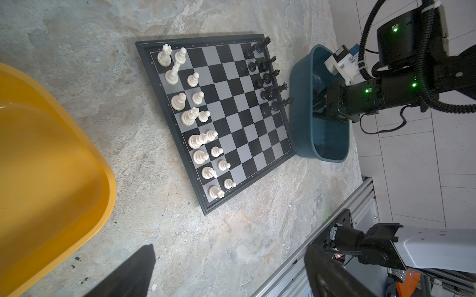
What left/right and up/down correction puts the tiny black pawn at pixel [260, 45] dead ahead of the jaws? In centimeters, please. A rough figure will do.
7 to the right, 13 up
Camera-to-tiny black pawn at pixel [260, 45] range? In centimeters, please. A rough figure will do. Number only.
33
How big is the sideways gap from the hand to the board at pixel [255, 140], and which way? In centimeters, please. A rough figure will do.
5 to the right
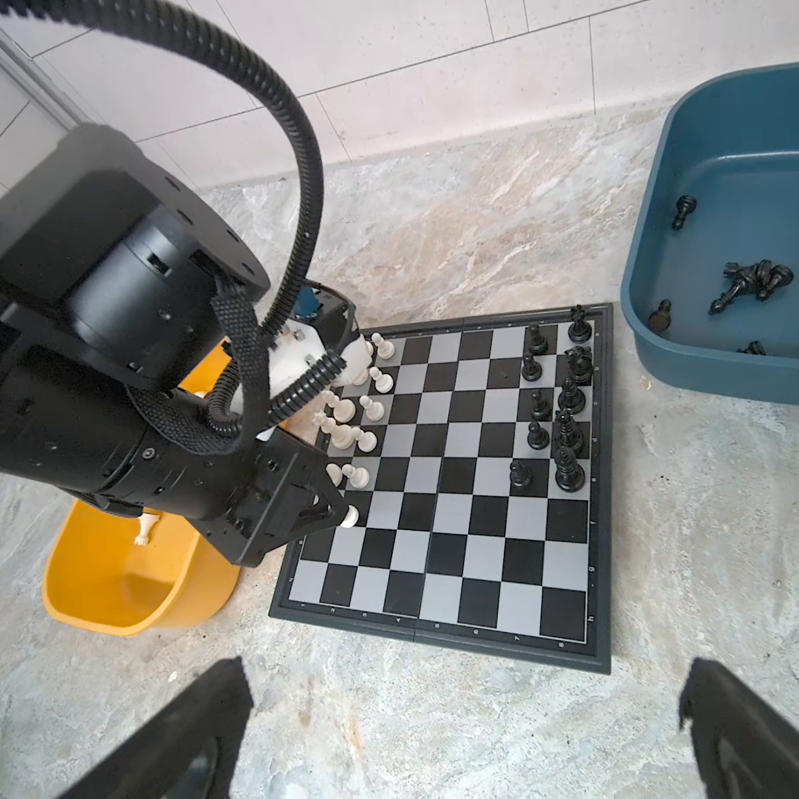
Camera-to-board at pixel [470, 561] range? In centimeters, please. A rough figure will do. Number only.
31
How big is the sideways gap from the hand to the white pawn at pixel [355, 473], and which way? In centimeters, please. A rough figure will do.
8 to the left
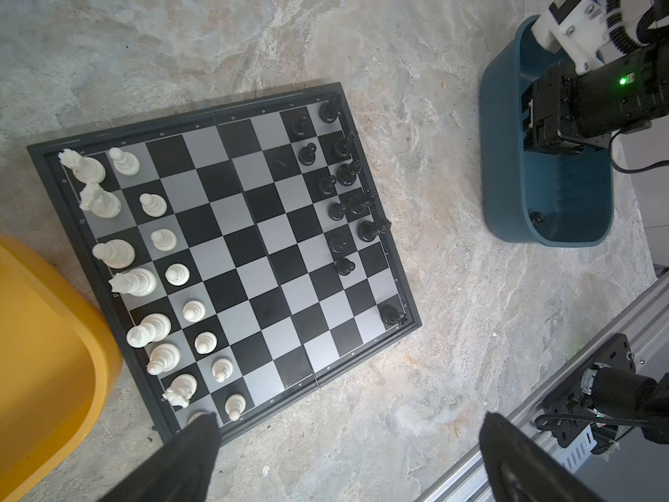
Camera-to-board at pixel [292, 318] range? In centimeters, please. A rough figure will do. Number only.
26
How big is the sideways gap from the hand to the board at pixel [292, 318], and which way? In centimeters, please. A rough figure will do.
5 to the left
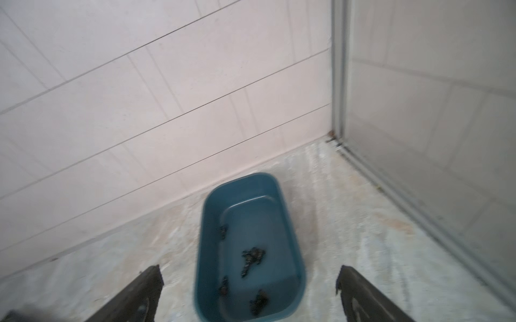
Camera-to-dark teal tray at pixel [244, 204] range? In centimeters, please. A rough figure will do. Number only.
43
